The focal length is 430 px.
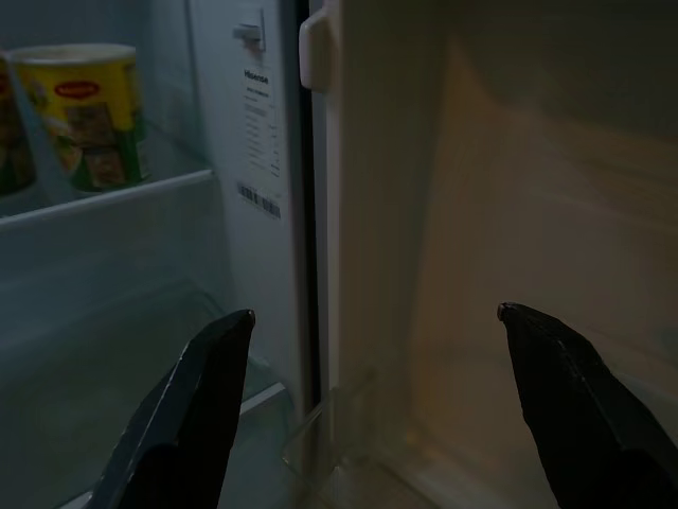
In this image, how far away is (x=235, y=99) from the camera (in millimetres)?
329

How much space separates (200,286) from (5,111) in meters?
0.307

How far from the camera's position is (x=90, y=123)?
321mm

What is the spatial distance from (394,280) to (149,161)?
249mm

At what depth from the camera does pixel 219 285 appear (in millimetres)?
519

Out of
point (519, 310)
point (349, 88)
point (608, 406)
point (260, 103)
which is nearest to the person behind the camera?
point (608, 406)

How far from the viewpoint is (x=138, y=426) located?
0.067 metres

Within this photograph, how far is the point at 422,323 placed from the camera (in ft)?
0.932

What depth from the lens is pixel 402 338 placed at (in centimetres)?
29.1

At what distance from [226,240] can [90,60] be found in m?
0.199

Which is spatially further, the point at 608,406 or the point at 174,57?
the point at 174,57

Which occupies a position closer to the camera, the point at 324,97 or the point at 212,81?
the point at 324,97

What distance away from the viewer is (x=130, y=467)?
0.200 ft

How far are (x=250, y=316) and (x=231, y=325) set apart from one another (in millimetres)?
11

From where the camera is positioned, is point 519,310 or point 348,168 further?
point 348,168

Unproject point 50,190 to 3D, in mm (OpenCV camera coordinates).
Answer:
(-243, -50, 358)

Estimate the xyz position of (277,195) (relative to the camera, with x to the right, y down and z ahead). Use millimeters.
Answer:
(-48, -42, 333)

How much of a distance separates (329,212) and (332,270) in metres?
0.036

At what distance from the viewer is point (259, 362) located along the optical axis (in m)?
0.491

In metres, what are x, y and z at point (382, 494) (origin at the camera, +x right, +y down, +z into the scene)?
(0.036, 0.197, 0.340)

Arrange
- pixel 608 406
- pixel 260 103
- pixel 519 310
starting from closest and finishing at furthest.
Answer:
1. pixel 608 406
2. pixel 519 310
3. pixel 260 103

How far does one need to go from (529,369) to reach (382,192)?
0.511 feet

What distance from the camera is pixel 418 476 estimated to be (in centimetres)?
32.5
